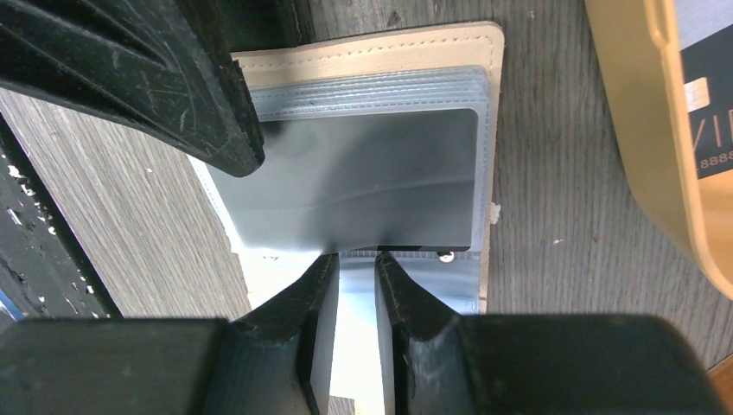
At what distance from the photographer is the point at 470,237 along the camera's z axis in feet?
0.415

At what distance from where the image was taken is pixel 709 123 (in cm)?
10.4

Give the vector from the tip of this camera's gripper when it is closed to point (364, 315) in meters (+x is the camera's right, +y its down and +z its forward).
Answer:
(0.004, 0.023, 0.001)

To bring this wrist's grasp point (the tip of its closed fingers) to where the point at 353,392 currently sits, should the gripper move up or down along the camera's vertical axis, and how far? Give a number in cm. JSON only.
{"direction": "down", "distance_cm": 6.5}

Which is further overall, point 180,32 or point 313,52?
point 313,52

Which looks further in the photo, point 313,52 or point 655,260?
point 655,260

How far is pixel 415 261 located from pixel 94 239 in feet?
0.501

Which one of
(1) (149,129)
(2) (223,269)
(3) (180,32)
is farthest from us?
(2) (223,269)

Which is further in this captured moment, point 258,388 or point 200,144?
point 200,144

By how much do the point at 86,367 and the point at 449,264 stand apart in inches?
4.57

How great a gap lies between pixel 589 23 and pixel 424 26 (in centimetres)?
4.4

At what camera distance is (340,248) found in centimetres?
14.0

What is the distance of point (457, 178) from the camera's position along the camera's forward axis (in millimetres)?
115

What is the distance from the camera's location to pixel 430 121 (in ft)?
0.349

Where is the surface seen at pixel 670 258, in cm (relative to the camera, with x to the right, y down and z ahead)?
(11.0, 1.6, 13.1)

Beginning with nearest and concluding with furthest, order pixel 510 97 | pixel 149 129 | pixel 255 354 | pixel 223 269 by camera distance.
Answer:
pixel 255 354
pixel 149 129
pixel 510 97
pixel 223 269

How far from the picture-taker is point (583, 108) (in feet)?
0.374

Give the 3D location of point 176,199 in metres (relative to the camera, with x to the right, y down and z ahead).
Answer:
(-0.078, -0.005, 0.157)

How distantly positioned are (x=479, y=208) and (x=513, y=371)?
0.307 ft

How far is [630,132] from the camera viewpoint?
0.095m

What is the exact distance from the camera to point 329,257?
0.133 m

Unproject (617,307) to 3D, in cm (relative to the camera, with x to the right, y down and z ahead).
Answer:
(10.0, 3.7, 14.4)

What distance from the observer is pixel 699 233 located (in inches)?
3.18

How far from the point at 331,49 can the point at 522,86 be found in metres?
0.059

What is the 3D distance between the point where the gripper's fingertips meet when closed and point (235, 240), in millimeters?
48

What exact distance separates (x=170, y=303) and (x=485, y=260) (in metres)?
0.154

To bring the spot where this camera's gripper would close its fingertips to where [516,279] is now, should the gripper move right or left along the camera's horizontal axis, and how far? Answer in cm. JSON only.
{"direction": "right", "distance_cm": 6.4}
